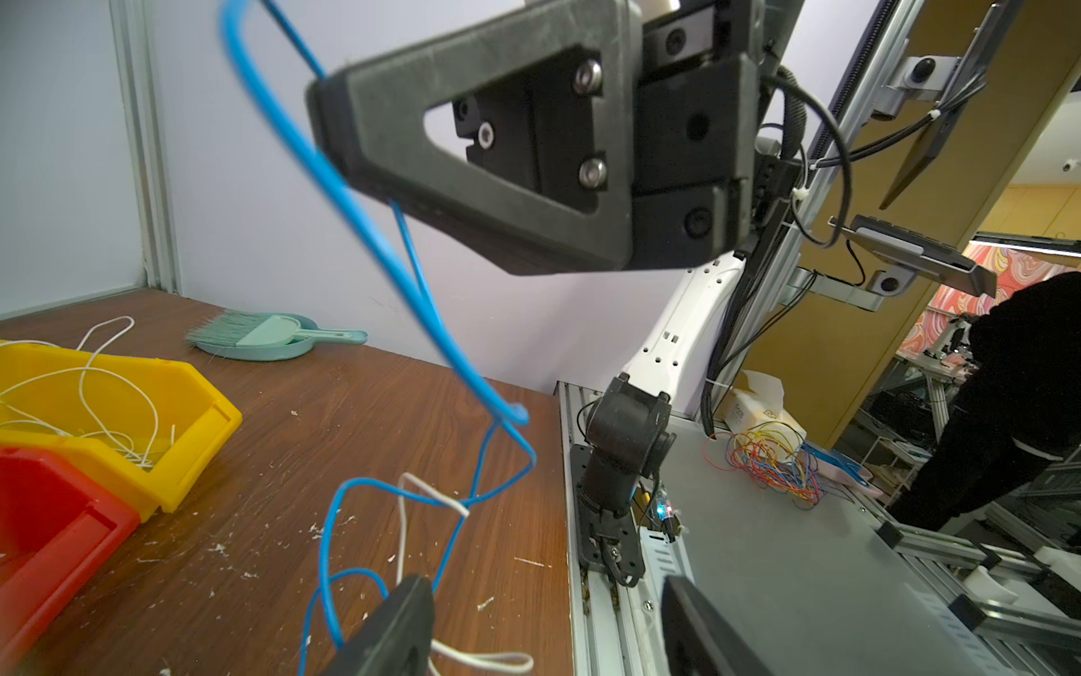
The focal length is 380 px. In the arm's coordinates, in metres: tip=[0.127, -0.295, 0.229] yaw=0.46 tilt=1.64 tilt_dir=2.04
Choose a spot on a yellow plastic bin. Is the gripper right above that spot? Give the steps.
Yellow plastic bin: pixel (197, 414)
Spot straight below the gripper: below the image
Offset right in the image ≈ -0.299 m
Offset up in the image ≈ 0.251 m
Image right, in the arm's axes = (cos(yaw), sin(yaw)) = (cos(0.46), sin(0.46)) = (0.896, 0.444)
Image up, in the arm's axes = (-sin(yaw), cos(yaw)) = (-0.444, 0.896)
Move = offset right × image right + offset up × image up = -0.299 × (0.896, 0.444) + 0.251 × (-0.444, 0.896) = (-0.379, 0.092) m
Target = tip + move = (0.127, -0.295) + (-0.379, 0.092) = (-0.252, -0.203) m
Distance to move = √((-0.379)² + 0.092²) = 0.390 m
Lined up (within 0.02 m)? 0.390 ≥ 0.02, so no
